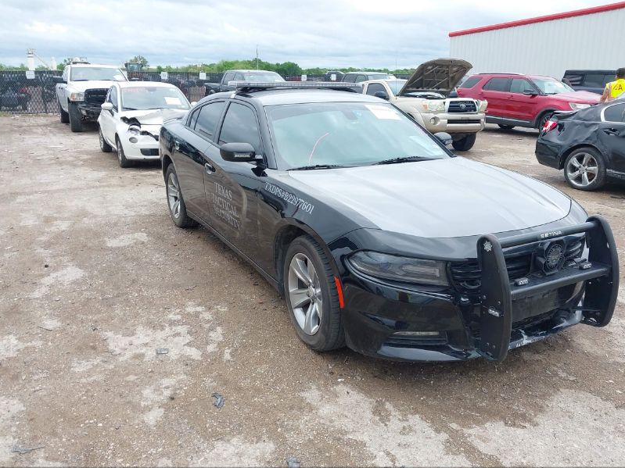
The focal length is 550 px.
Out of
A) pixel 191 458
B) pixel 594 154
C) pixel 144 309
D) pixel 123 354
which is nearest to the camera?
pixel 191 458

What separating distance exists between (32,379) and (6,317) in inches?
42.5

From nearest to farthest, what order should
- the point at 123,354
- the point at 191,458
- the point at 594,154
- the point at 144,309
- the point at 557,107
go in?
1. the point at 191,458
2. the point at 123,354
3. the point at 144,309
4. the point at 594,154
5. the point at 557,107

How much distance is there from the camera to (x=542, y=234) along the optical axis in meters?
3.00

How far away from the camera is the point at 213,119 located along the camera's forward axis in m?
5.27

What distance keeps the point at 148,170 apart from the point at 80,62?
13.7 metres

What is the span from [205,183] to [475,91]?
43.6ft

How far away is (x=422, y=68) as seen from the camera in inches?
506

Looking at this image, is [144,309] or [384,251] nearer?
[384,251]

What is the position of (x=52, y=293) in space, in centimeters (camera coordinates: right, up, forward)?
(-219, -50, 465)

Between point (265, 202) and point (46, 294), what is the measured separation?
213cm

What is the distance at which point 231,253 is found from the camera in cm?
555

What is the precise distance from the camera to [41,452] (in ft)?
8.95

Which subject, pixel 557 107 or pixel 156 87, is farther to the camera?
pixel 557 107

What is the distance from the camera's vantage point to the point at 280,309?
4.29 metres

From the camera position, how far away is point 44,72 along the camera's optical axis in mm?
23558

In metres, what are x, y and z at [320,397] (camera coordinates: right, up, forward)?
(0.04, -0.94, 3.16)

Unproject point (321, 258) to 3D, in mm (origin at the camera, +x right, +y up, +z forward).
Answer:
(52, -145, 3301)

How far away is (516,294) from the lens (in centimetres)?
285

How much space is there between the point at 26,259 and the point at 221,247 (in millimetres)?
1898

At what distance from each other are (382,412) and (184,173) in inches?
142

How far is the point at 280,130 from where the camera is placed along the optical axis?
4279 mm
